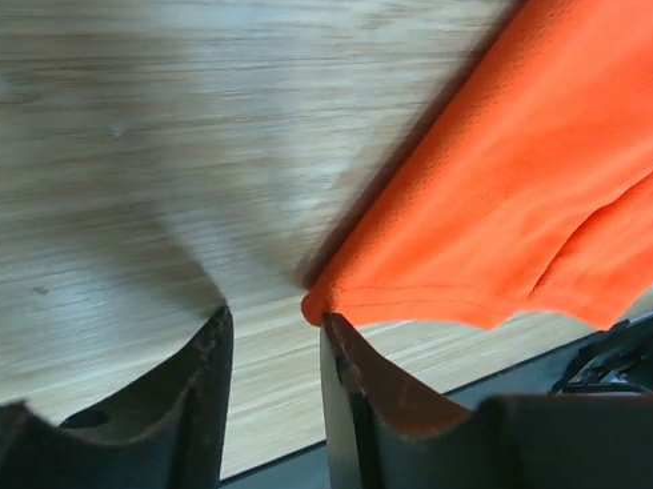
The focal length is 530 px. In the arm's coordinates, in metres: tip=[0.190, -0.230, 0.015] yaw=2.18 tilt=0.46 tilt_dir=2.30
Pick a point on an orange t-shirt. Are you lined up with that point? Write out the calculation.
Orange t-shirt: pixel (557, 187)
Where the gripper would land: (267, 300)
Error right in the image: about 0.096 m
Error up in the image: about 0.017 m
Image right, in the arm's axes = (cos(yaw), sin(yaw)) = (cos(2.18), sin(2.18)) = (-0.572, 0.820)
Image up, in the arm's axes = (-sin(yaw), cos(yaw)) = (-0.820, -0.572)
Move = error right * image right + error up * image up = 0.096 * (-0.572, 0.820) + 0.017 * (-0.820, -0.572) = (-0.069, 0.069) m
Goal = tip + move = (0.190, -0.230) + (-0.069, 0.069) = (0.121, -0.161) m
Length of the move = sqrt((-0.069)^2 + 0.069^2) = 0.098 m
Lined up (within 0.02 m)? 0.098 >= 0.02, so no
